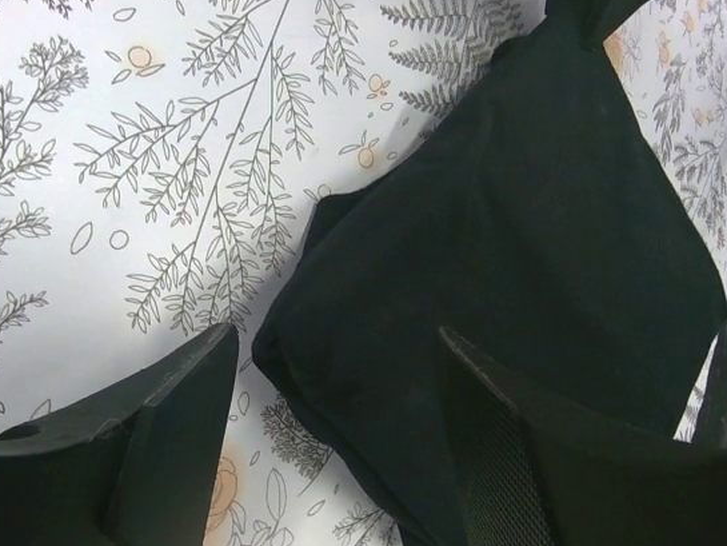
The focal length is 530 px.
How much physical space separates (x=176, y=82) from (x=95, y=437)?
144mm

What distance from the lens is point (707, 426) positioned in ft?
1.369

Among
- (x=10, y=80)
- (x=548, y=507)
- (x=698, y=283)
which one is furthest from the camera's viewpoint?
(x=698, y=283)

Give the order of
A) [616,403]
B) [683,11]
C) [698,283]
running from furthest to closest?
[683,11] > [698,283] > [616,403]

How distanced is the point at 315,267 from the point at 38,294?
0.284ft

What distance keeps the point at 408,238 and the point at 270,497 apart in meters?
0.113

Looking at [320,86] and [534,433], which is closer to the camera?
[534,433]

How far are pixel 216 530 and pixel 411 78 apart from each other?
0.674ft

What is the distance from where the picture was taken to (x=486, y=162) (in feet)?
0.713

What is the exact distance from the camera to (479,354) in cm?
12.2

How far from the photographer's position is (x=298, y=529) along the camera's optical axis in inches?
8.17

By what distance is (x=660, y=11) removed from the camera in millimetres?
373

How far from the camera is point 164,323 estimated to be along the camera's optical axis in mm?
177

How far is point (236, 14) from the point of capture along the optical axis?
7.55 inches

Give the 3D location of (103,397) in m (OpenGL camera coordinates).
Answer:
(-0.046, -0.022, -0.089)

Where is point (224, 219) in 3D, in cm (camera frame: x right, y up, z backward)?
(-5.1, 2.0, -18.9)

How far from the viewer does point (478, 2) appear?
0.874 feet

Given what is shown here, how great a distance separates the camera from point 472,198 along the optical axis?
21.1 centimetres

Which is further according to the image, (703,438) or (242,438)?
(703,438)

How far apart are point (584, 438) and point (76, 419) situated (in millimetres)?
75

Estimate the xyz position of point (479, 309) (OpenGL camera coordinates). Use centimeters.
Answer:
(4.7, -1.5, -21.4)

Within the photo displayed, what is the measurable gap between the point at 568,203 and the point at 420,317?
10.7 cm

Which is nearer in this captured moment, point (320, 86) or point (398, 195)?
point (398, 195)
